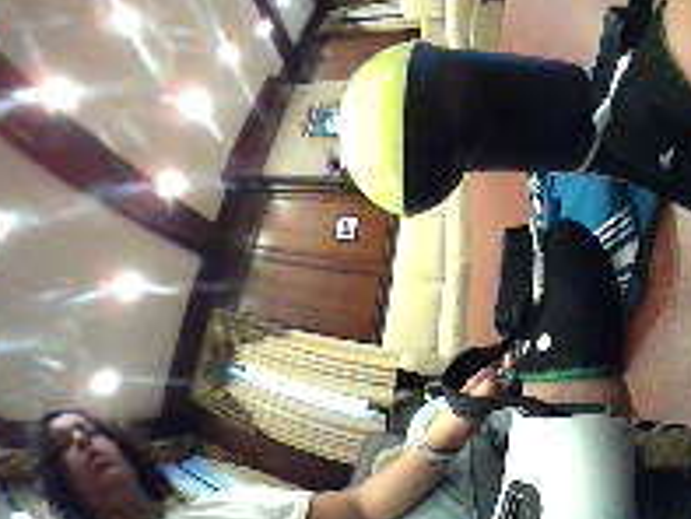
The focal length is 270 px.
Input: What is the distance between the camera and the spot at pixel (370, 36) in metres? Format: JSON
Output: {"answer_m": 4.65}
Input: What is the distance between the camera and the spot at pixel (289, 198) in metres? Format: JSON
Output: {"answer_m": 4.39}
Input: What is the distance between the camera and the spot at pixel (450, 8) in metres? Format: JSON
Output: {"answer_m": 1.22}
